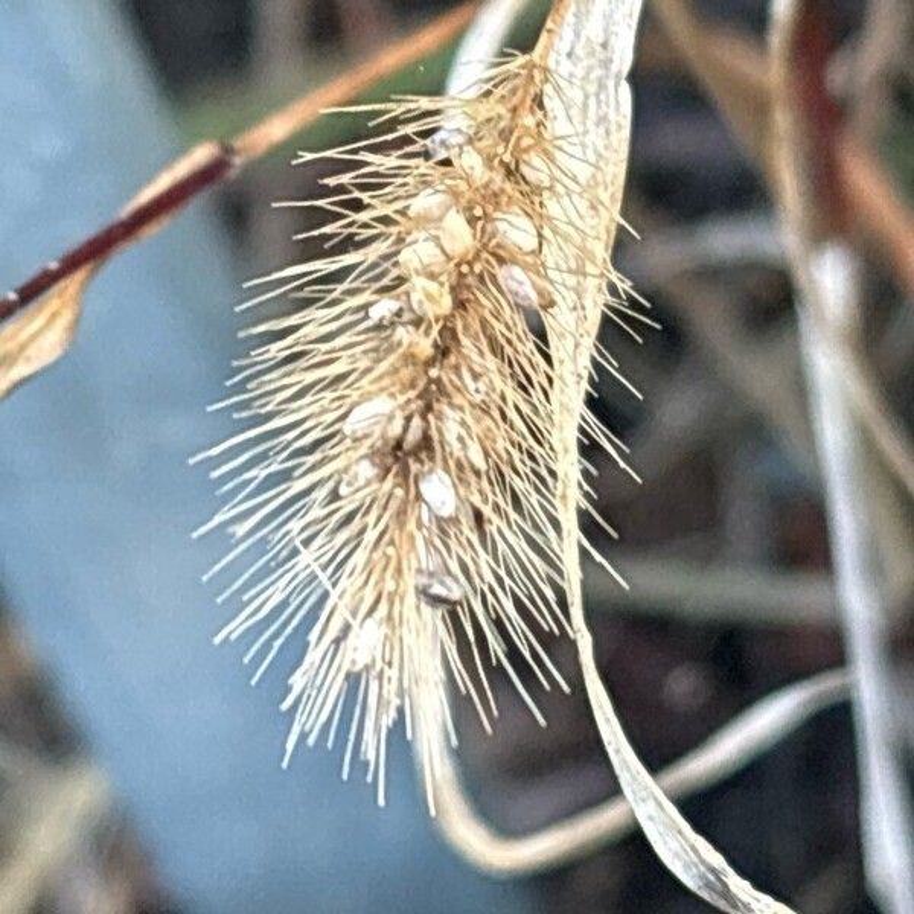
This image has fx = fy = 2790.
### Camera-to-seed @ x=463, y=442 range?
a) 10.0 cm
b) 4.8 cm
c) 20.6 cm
a) 10.0 cm

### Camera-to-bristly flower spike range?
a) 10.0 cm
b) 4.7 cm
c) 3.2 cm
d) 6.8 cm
a) 10.0 cm

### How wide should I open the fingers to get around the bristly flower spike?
1.4 cm

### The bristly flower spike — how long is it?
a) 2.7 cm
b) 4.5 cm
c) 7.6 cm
a) 2.7 cm

